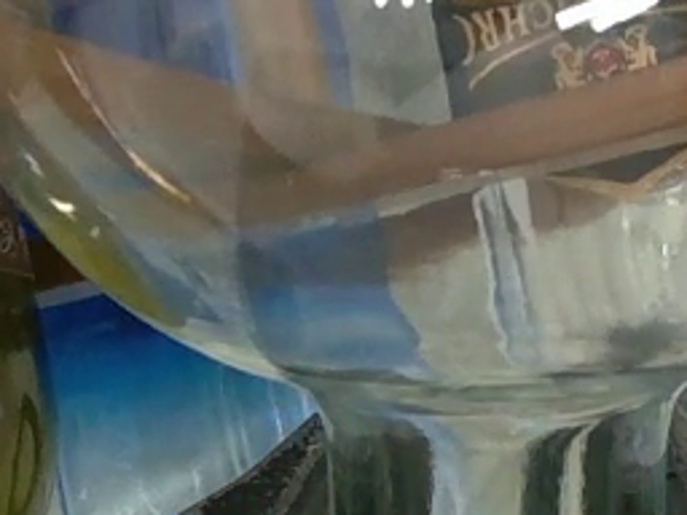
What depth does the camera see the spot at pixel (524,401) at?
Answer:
Its depth is about 101 mm.
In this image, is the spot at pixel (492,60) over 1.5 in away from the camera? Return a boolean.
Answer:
True
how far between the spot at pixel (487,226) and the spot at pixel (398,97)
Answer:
The distance is about 12 mm.
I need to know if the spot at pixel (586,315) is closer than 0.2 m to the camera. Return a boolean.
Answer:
True
